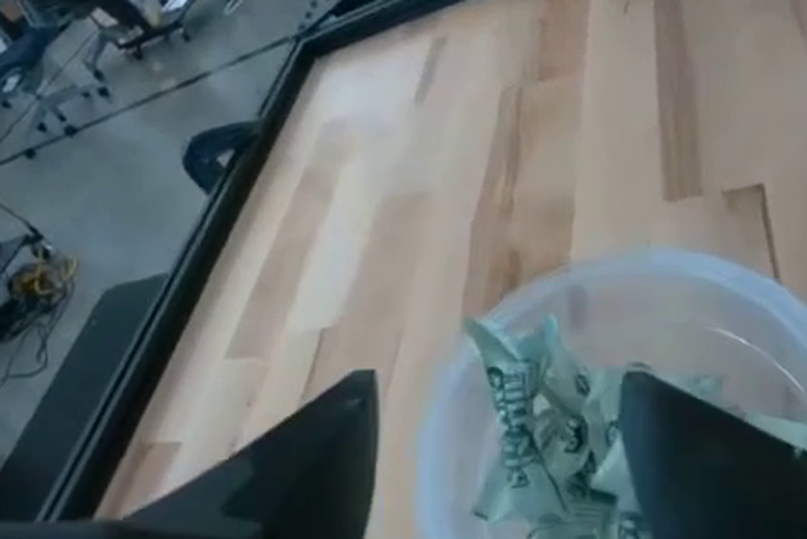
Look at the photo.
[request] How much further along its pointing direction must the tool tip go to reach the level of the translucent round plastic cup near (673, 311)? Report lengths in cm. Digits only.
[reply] 6
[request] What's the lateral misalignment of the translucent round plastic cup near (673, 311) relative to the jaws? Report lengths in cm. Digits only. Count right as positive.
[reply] 5
